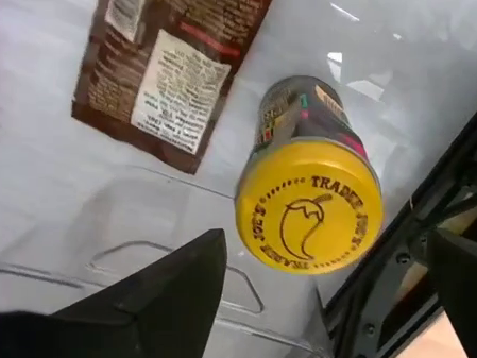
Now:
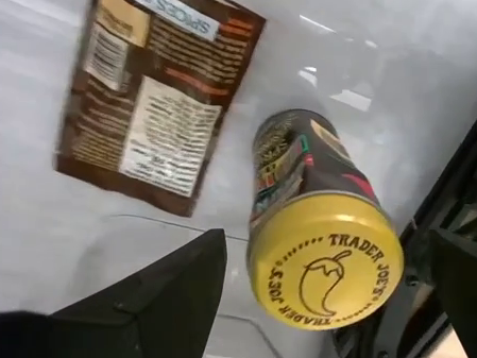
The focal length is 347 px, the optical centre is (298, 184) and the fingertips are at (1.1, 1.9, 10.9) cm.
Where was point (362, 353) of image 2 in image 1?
[348, 325]
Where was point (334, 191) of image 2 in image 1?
[322, 138]
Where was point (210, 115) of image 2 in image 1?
[220, 73]
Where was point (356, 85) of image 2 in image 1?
[372, 73]
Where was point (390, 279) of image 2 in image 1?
[369, 230]
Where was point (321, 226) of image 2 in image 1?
[305, 168]
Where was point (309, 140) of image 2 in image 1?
[309, 99]
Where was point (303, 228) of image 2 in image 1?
[287, 169]
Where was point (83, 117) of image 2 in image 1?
[100, 65]
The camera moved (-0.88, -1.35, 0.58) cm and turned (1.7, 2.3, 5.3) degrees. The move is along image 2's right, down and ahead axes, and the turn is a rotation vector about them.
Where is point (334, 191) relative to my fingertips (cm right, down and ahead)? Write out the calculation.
In image 1: (322, 138)
Lens distortion: small
Without the rotation = (322, 138) rotated by (-1.7, -2.3, -5.3) degrees = (304, 147)
Disparity in y = 147 - 191 = -44 px
Pixels from centre = 147 - 184 = -37 px
Depth = (focal length × move down - pixels from centre × move ahead) / disparity = (347 × (-1.35) - (-37) × 0.58) / (-44) = (-468.45 - (-21.46)) / (-44) = -446.99 / (-44) = 10.2 cm
Right of the camera = (x - centre x) × depth / focal length = (334 - 298) × 10.2 / 347 = 1.1 cm
Down from the camera = (y - centre y) × depth / focal length = (191 - 184) × 10.2 / 347 = 0.2 cm
From the fingertips = (right, down, depth) - fingertips = (1.1, 0.2, 10.2) - (1.1, 1.9, 10.9) = (0.0, -1.7, -0.7) cm
Would closing now pinch that exact spot? no
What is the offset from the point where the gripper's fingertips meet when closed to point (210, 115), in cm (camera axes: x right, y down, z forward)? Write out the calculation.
In image 1: (220, 73)
Lens distortion: small
Without the rotation = (220, 73) rotated by (-1.7, -2.3, -5.3) degrees = (196, 91)
Disparity in y = 91 - 115 = -24 px
Pixels from centre = 91 - 184 = -93 px
Depth = (focal length × move down - pixels from centre × move ahead) / disparity = (347 × (-1.35) - (-93) × 0.58) / (-24) = (-468.45 - (-53.94)) / (-24) = -414.51 / (-24) = 17.3 cm
Right of the camera = (x - centre x) × depth / focal length = (210 - 298) × 17.3 / 347 = -4.4 cm
Down from the camera = (y - centre y) × depth / focal length = (115 - 184) × 17.3 / 347 = -3.4 cm
From the fingertips = (right, down, depth) - fingertips = (-4.4, -3.4, 17.3) - (1.1, 1.9, 10.9) = (-5.5, -5.3, 6.4) cm
Would closing now pinch that exact spot? no
